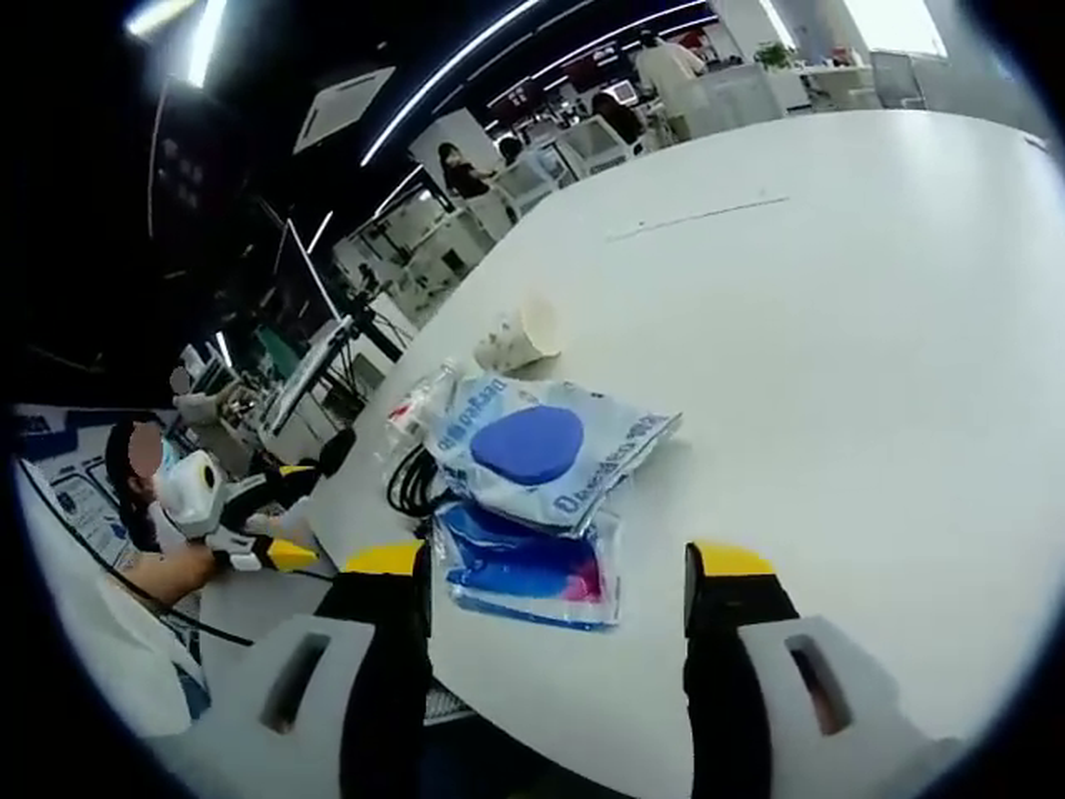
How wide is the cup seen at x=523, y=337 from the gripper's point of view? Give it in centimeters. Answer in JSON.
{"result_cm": 5.3}

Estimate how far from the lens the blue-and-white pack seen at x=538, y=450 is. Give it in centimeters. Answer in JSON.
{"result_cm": 23.6}

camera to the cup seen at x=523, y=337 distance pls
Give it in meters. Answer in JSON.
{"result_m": 0.332}

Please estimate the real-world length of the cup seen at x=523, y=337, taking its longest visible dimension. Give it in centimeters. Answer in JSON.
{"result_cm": 9.1}

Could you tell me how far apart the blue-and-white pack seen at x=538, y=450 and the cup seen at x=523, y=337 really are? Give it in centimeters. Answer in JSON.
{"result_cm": 13.3}

